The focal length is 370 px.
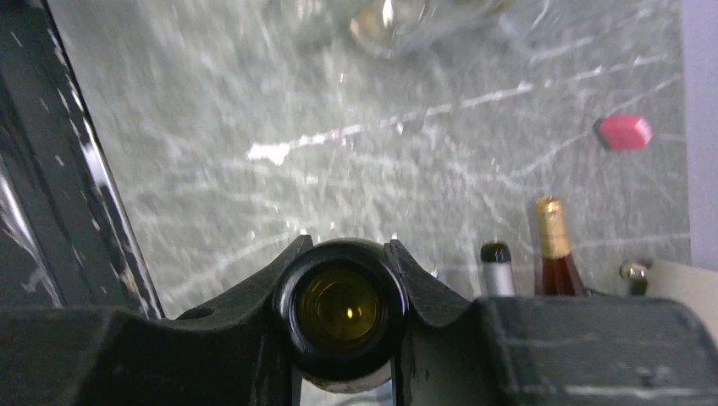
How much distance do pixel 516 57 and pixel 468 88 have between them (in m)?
0.073

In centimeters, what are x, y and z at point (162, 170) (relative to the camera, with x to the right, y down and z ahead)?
(-16.7, -2.5, 30.1)

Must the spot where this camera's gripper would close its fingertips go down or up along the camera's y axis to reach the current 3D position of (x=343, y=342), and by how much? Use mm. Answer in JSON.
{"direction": "down", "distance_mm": 17}

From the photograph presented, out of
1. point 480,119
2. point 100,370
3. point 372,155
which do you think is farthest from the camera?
point 480,119

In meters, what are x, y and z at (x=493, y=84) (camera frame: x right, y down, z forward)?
(0.141, -0.129, 0.404)

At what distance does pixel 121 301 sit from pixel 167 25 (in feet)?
0.745

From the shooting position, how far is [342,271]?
0.093 metres

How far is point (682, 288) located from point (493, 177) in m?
0.259

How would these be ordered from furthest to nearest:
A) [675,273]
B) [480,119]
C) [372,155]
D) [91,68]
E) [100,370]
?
[675,273], [480,119], [372,155], [91,68], [100,370]

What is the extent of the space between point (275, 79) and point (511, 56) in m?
0.263

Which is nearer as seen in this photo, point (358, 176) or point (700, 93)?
point (358, 176)

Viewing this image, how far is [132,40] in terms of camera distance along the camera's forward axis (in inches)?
11.16

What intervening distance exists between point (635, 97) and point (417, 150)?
334mm

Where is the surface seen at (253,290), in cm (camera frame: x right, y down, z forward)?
(-2.8, 2.2, 9.2)

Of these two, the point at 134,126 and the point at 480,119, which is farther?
the point at 480,119

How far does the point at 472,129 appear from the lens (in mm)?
401

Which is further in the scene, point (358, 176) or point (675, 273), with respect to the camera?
point (675, 273)

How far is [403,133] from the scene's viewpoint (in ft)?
1.224

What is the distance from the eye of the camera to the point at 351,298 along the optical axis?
0.094m

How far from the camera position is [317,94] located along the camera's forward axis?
1.110 ft

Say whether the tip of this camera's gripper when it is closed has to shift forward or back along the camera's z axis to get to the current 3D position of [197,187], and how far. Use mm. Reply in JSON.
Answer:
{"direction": "forward", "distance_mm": 163}

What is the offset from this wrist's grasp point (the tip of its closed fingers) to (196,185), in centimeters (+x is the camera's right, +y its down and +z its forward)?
(-13.8, -3.2, 16.2)

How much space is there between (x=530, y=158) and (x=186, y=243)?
0.380 m

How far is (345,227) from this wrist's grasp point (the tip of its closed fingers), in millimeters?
214

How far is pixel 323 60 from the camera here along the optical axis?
33.6 cm

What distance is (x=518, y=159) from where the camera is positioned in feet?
1.407

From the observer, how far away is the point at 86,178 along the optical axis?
28.2cm
